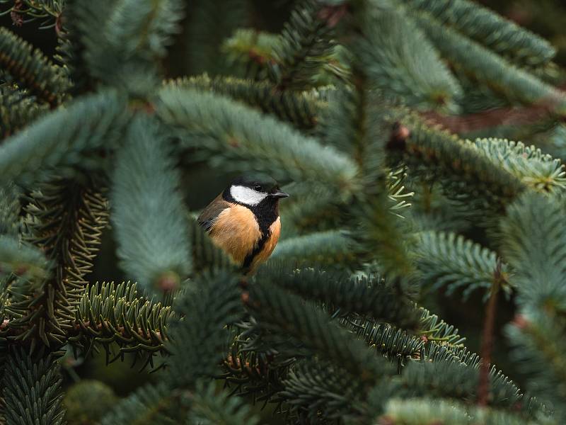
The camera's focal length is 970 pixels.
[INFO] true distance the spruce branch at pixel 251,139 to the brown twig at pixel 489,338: 15 cm.
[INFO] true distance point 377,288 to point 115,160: 15 cm.
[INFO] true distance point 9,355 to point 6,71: 17 cm.
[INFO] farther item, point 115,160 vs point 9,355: Point 9,355.
